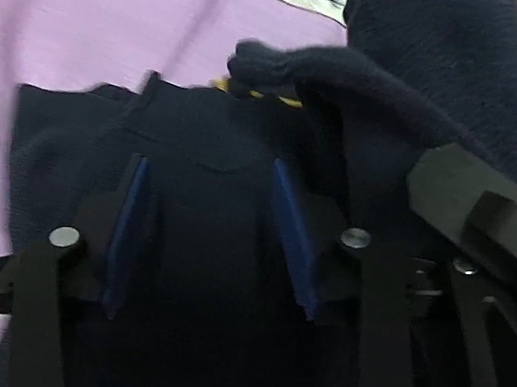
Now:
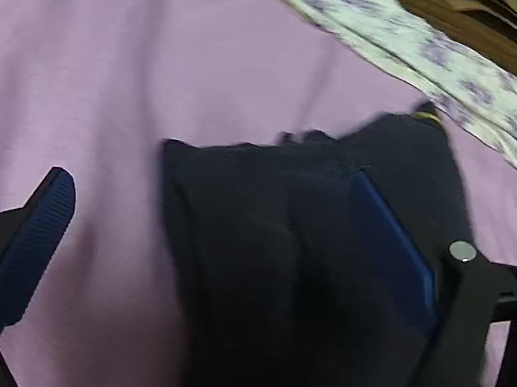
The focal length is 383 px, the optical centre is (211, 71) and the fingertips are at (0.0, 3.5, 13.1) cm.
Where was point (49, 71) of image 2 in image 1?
out of view
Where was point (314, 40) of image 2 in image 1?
out of view
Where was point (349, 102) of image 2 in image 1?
[237, 36]
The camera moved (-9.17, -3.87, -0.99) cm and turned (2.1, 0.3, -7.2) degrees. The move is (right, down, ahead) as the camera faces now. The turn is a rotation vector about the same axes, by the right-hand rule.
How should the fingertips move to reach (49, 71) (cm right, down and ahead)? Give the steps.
Same point in image 1: out of view, so can't triangulate
Depth by eye ~ 22.2 cm
Right of the camera ~ -10.0 cm
Down from the camera ~ 0.0 cm
From the fingertips = (right, down, depth) - fingertips = (-10.0, 0.0, 22.2) - (0.0, 3.5, 13.1) = (-10.0, -3.5, 9.1) cm
Is that point where the fingertips would close? no
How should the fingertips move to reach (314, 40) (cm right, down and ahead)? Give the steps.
Same point in image 1: out of view, so can't triangulate
Depth by eye ~ 33.0 cm
Right of the camera ~ 9.1 cm
Down from the camera ~ -2.8 cm
From the fingertips = (right, down, depth) - fingertips = (9.1, -2.8, 33.0) - (0.0, 3.5, 13.1) = (9.1, -6.3, 19.9) cm
Is that point where the fingertips would close? no
